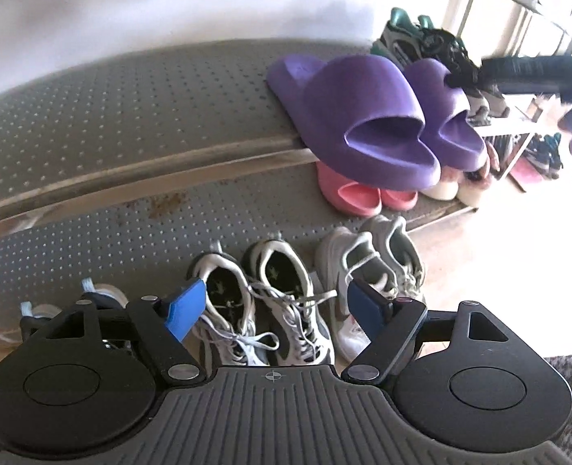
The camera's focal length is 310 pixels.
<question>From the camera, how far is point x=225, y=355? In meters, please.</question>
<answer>Depth: 0.371 meters.</answer>
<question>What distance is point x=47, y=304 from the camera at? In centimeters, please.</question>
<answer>Maybe 37.8 centimeters.</answer>
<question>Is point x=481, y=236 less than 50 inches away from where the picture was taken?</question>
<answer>yes</answer>
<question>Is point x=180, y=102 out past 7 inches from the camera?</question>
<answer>yes</answer>
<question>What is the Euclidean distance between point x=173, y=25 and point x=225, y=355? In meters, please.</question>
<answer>I'd say 0.484 meters.</answer>
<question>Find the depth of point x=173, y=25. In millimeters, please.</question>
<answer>It's 364 millimeters away.</answer>
